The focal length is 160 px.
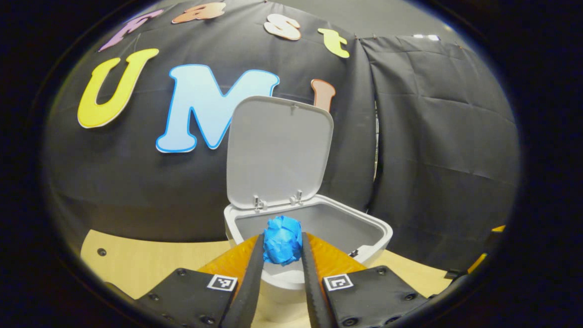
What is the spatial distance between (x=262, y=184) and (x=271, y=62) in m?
0.58

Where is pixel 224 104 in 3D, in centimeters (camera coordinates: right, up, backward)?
(-22.0, 22.8, -46.4)

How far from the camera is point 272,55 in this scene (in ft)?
1.74

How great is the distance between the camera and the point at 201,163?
0.47m

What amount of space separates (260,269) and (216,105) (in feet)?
1.72

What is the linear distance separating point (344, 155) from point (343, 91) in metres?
0.41

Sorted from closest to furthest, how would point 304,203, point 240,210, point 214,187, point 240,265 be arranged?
1. point 240,265
2. point 240,210
3. point 304,203
4. point 214,187

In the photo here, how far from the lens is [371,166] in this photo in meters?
0.89

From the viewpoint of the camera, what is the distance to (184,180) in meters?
0.45

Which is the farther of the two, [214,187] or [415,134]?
[415,134]

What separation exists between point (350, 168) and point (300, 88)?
0.53 metres

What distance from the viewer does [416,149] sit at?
67.4cm

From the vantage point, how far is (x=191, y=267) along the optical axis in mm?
314

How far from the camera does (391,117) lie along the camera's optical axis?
2.652 feet

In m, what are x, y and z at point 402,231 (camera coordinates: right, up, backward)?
(0.627, -0.423, -0.660)

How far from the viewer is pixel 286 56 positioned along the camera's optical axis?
1.856 ft

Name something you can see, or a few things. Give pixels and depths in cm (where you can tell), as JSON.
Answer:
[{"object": "grey plastic bin", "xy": [380, 237]}, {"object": "crumpled blue paper ball", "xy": [282, 246], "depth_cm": 12.0}]

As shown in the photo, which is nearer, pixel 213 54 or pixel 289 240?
pixel 289 240
